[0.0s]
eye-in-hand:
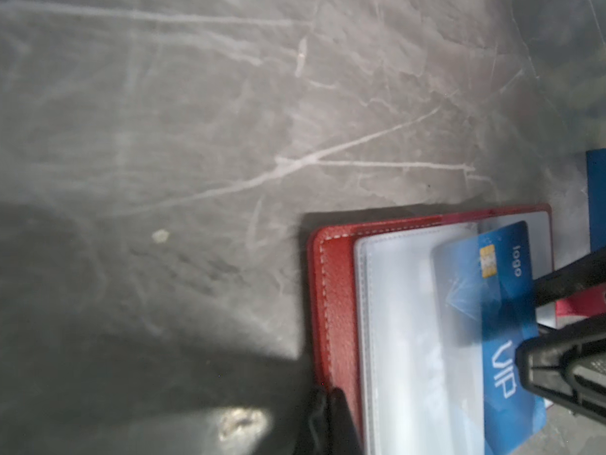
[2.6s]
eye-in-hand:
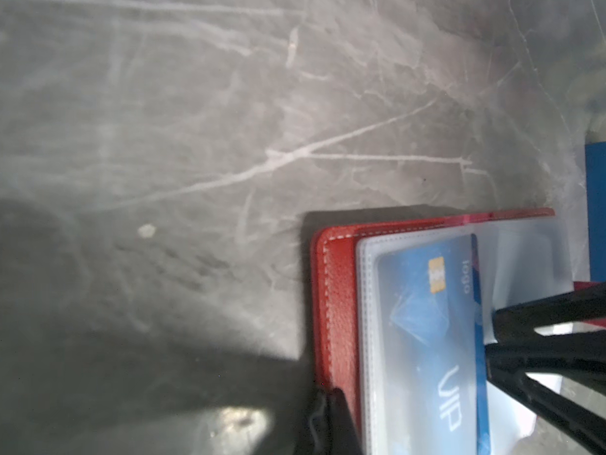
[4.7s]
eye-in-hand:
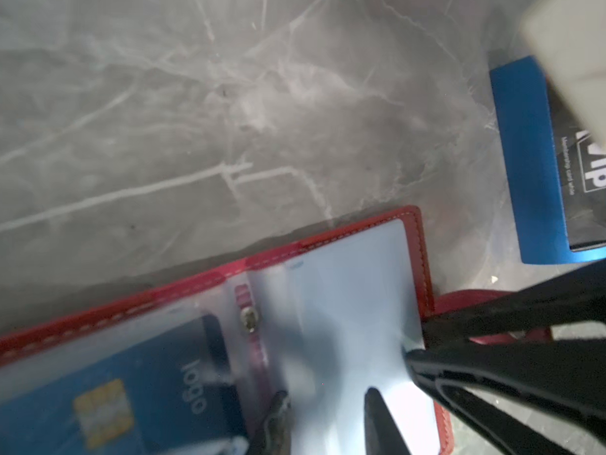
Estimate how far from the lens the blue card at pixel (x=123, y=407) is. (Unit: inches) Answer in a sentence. The distance from the camera to the blue card at pixel (x=123, y=407) is 3.2 inches.
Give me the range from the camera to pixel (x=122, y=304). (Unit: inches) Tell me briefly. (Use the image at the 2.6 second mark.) The z-distance from the camera to pixel (x=122, y=304) is 2.9 inches.
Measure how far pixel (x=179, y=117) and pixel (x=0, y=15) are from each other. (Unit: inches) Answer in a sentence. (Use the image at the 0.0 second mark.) The segment joining pixel (x=179, y=117) and pixel (x=0, y=15) has a length of 1.3 inches.
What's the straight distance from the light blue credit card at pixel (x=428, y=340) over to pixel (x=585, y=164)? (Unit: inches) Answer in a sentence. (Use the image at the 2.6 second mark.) The actual distance between the light blue credit card at pixel (x=428, y=340) and pixel (x=585, y=164) is close to 7.7 inches.
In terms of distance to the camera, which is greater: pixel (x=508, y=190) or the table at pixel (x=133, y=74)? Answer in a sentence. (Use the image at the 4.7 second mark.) Of pixel (x=508, y=190) and the table at pixel (x=133, y=74), the one with the larger depth is pixel (x=508, y=190).
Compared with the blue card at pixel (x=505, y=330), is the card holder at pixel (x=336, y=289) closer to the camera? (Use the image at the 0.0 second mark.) Yes.
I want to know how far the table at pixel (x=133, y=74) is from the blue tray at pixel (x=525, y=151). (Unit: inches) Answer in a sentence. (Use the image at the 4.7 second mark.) The direct distance between the table at pixel (x=133, y=74) and the blue tray at pixel (x=525, y=151) works out to 7.1 inches.
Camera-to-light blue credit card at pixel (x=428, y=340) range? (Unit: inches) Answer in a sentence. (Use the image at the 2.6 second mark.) From where the picture was taken, the light blue credit card at pixel (x=428, y=340) is about 4.1 inches away.
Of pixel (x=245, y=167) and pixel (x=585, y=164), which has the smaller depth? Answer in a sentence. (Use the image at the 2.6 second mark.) Of pixel (x=245, y=167) and pixel (x=585, y=164), nearest the camera position is pixel (x=245, y=167).
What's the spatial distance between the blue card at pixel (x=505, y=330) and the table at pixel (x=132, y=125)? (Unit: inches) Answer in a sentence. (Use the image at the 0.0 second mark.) Measured point to point, the blue card at pixel (x=505, y=330) and the table at pixel (x=132, y=125) are 5.8 inches apart.
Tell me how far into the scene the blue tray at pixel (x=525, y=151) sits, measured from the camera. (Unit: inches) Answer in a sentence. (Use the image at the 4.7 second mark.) The scene depth at the blue tray at pixel (x=525, y=151) is 6.5 inches.
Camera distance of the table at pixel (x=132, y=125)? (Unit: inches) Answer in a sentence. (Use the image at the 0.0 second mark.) The table at pixel (x=132, y=125) is at a depth of 2.9 inches.
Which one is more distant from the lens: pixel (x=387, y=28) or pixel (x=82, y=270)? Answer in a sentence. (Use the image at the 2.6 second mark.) Measured from the camera, the farther of pixel (x=387, y=28) and pixel (x=82, y=270) is pixel (x=387, y=28).
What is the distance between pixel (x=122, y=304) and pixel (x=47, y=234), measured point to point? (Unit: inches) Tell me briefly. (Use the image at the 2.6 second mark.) From pixel (x=122, y=304) to pixel (x=47, y=234) it is 0.7 inches.
